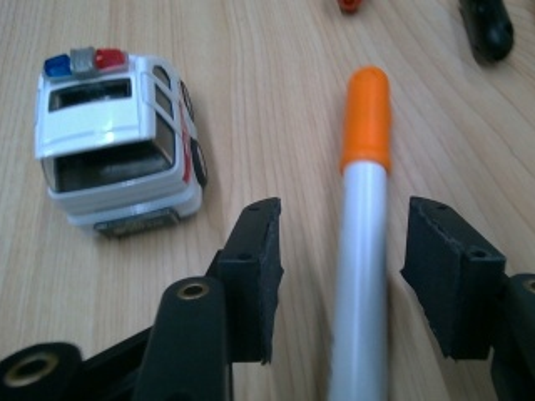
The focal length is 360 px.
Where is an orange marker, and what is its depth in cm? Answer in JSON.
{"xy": [356, 383], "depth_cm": 9.3}
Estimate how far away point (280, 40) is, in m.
0.164
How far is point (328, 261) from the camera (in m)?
0.117
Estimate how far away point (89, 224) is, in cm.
10.6
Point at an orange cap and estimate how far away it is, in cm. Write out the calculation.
Location: (366, 126)
Edge pixels: (345, 118), (390, 119)
Span in pixels = sqrt((390 - 345)^2 + (119 - 118)^2) = 45 px
True span: about 1.6 cm
Depth = focal length * true span / span in pixels = 360 * 1.6 / 45 = 12.8 cm
